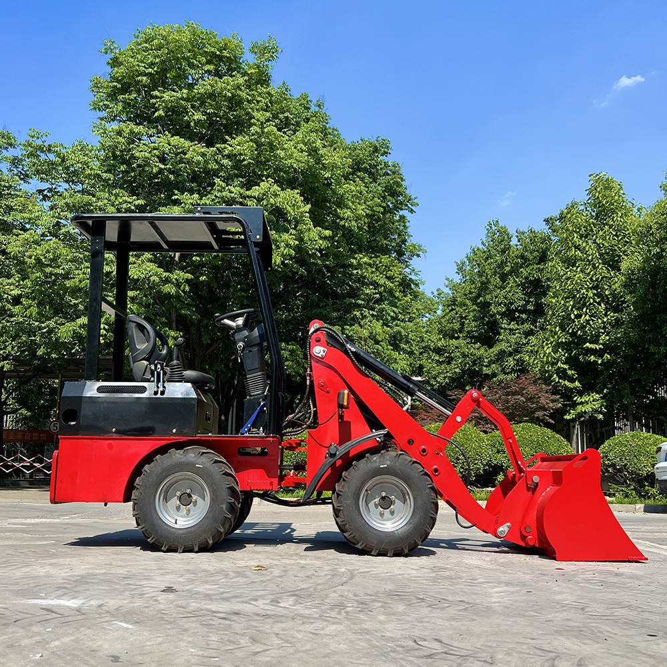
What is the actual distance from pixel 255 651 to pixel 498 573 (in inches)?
123

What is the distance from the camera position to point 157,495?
7039 mm

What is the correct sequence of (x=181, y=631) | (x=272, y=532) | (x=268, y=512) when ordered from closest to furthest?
1. (x=181, y=631)
2. (x=272, y=532)
3. (x=268, y=512)

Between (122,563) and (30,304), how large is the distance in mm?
16123

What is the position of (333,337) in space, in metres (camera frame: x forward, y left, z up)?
(7.74, 0.00, -0.05)

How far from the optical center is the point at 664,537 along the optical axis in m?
9.88

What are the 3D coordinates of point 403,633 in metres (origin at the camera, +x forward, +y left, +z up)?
(4.06, -0.38, -1.65)

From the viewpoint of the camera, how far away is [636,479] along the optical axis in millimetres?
16328

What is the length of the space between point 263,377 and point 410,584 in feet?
10.0

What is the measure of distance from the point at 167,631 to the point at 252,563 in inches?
102

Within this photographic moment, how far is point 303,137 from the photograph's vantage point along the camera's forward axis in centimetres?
2345

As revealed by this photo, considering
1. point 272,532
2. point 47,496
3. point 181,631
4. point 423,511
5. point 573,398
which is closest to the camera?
point 181,631

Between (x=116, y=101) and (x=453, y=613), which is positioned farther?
(x=116, y=101)

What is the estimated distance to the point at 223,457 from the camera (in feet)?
24.6

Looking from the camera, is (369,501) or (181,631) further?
(369,501)

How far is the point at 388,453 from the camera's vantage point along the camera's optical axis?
7211 millimetres

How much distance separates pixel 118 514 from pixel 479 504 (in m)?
7.71

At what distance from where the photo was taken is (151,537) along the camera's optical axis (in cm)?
705

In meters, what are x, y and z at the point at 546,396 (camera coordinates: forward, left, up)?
(24.98, -7.22, -2.13)

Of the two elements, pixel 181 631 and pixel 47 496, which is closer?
pixel 181 631

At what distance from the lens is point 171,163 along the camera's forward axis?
21547 millimetres

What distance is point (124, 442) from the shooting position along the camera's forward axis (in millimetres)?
7305

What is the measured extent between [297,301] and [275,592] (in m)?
20.0
